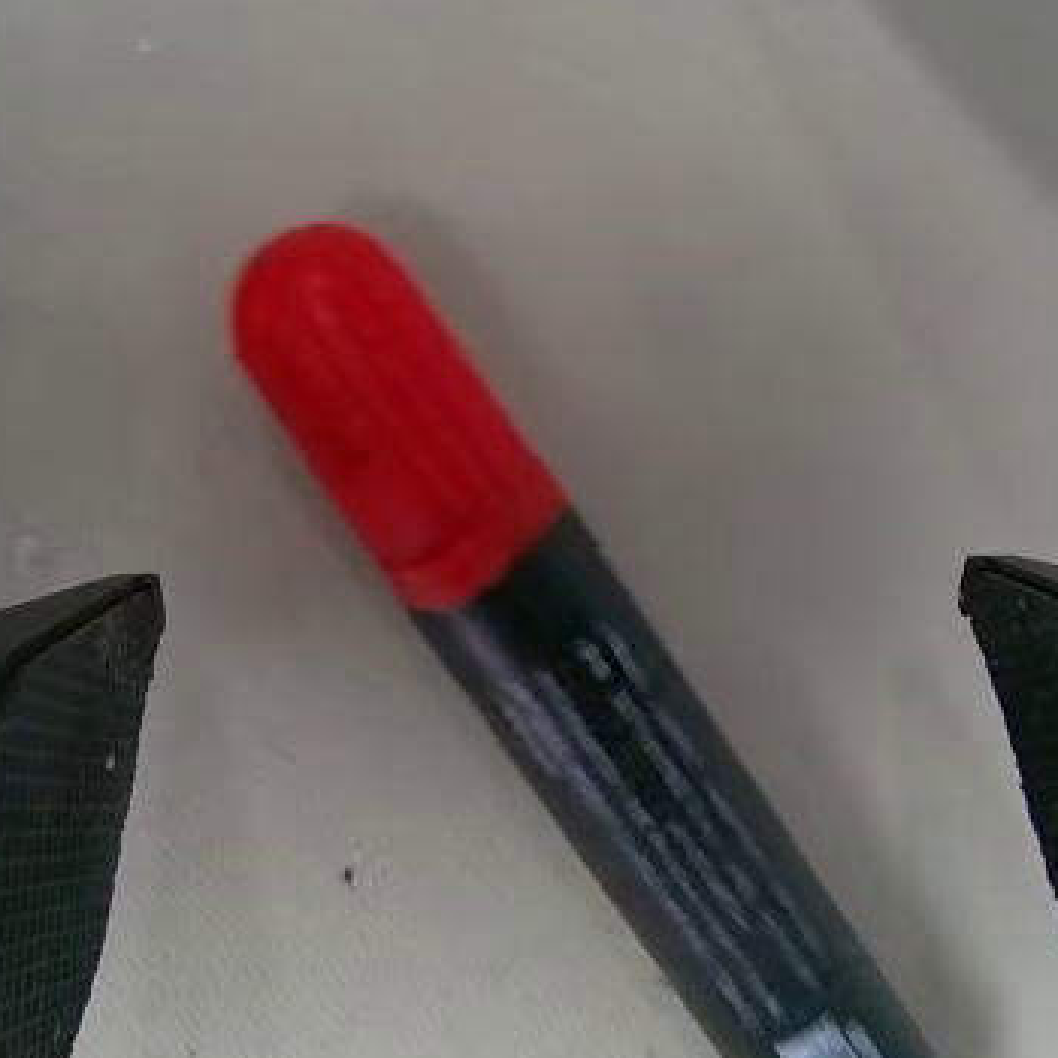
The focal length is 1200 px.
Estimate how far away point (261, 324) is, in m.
0.107
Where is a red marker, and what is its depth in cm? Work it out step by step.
Position in the image: (400, 421)
Opposite edges: (541, 799), (693, 695)
Size in the image = √((693 − 541)² + (799 − 695)²) = 184 px
Physical size ≈ 1.7 cm
Distance from the camera = focal length × physical size / size in the image = 1200 × 1.7 / 184 = 11.1 cm
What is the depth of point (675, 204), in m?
0.129
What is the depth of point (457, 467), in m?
0.106
